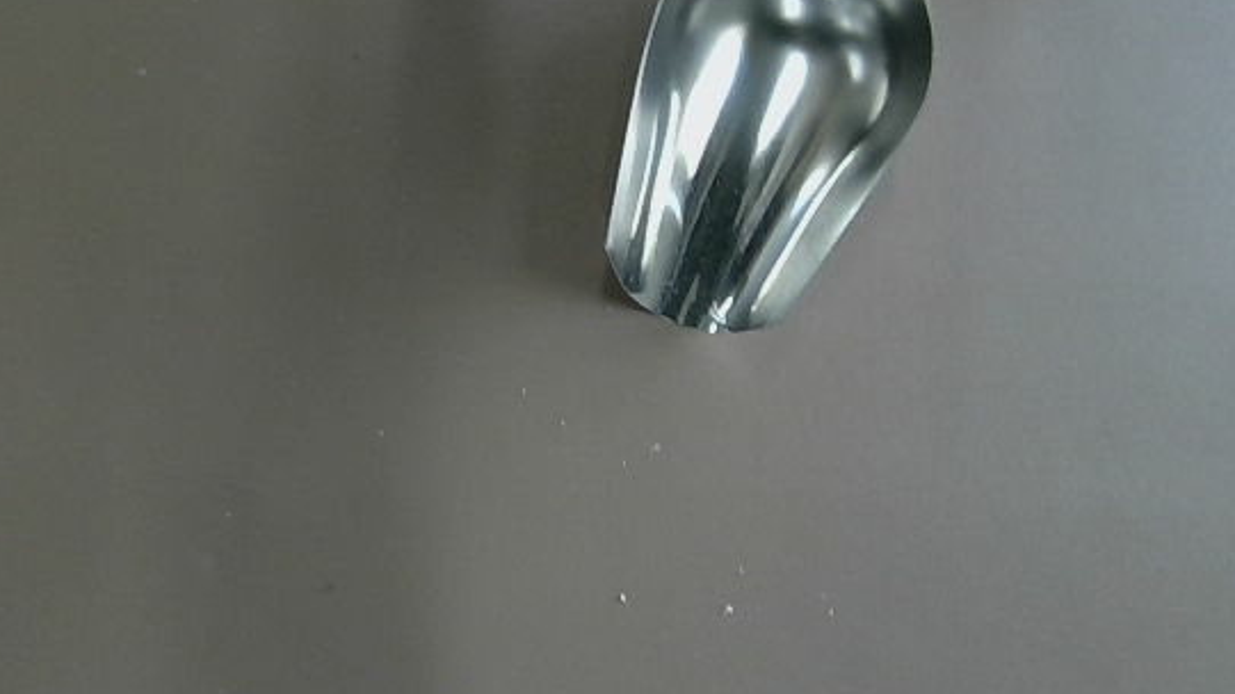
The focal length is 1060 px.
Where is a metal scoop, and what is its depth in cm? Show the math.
Position in the image: (768, 160)
Opposite edges: (658, 2), (929, 64)
Span in the image = sqrt((929 - 658)**2 + (64 - 2)**2) = 278 px
Real span ~ 9.5 cm
Distance = focal length * real span / span in the image = 1060 * 9.5 / 278 = 36.2 cm
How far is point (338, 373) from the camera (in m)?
0.386
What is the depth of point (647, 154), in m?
0.368
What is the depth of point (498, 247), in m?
0.392
